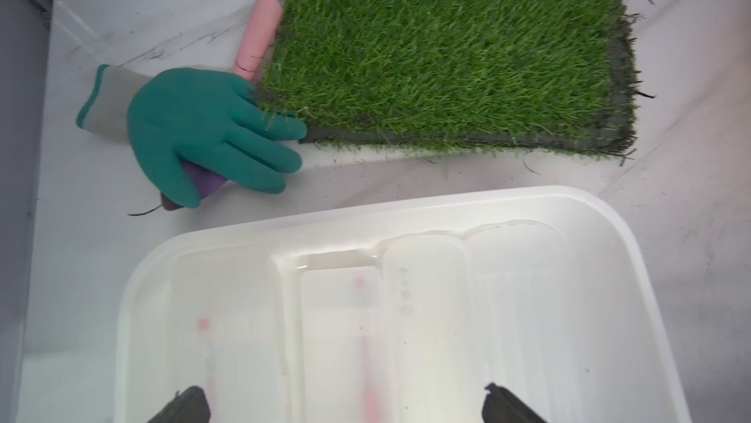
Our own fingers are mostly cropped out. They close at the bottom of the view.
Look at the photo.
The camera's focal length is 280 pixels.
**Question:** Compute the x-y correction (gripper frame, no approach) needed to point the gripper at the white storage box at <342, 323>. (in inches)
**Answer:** left: 0.3 inches and down: 2.6 inches

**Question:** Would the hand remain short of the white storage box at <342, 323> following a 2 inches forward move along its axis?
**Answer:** yes

